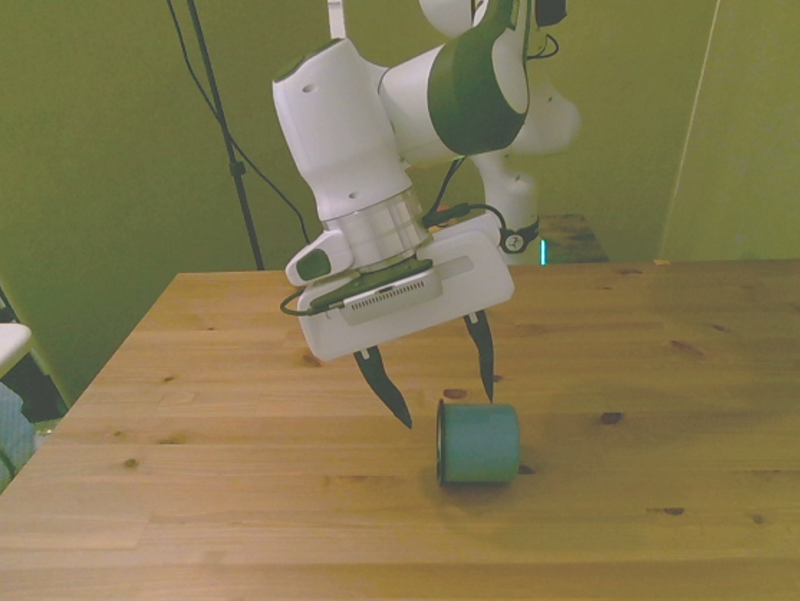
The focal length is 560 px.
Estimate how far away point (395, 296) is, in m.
0.511
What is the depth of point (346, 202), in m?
0.458
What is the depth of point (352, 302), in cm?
51.6
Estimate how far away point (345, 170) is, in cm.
44.9
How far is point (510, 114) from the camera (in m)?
0.460
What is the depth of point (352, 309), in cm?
51.6
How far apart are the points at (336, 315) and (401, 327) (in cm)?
6.0
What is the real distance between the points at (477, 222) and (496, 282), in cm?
5.6
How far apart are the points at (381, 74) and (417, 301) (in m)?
0.207
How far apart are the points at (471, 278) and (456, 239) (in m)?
0.038
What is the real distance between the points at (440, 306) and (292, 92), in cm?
21.6
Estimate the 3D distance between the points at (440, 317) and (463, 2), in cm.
33.8
